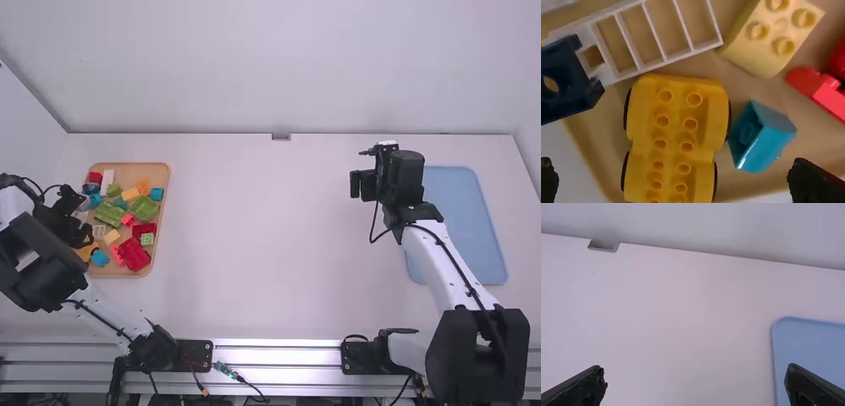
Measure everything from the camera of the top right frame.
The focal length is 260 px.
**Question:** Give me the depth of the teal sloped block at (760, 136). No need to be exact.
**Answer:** 147 mm

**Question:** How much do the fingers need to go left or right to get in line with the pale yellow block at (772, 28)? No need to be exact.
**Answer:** 52 mm to the right

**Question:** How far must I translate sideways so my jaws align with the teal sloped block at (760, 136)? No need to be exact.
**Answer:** 52 mm to the right

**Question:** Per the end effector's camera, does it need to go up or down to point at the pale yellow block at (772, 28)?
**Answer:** Up

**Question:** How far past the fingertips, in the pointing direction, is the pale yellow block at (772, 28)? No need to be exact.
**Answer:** 58 mm

